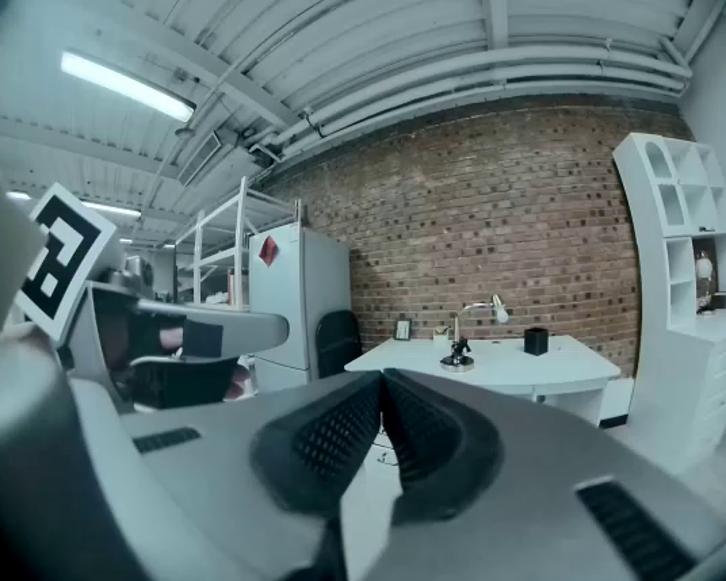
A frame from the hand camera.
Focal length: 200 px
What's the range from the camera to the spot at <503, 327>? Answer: 1.1 m.
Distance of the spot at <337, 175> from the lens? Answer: 1.7 m.
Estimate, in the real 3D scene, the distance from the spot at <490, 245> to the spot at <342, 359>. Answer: 1.2 m.
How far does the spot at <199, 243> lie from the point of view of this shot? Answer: 1.8 m.
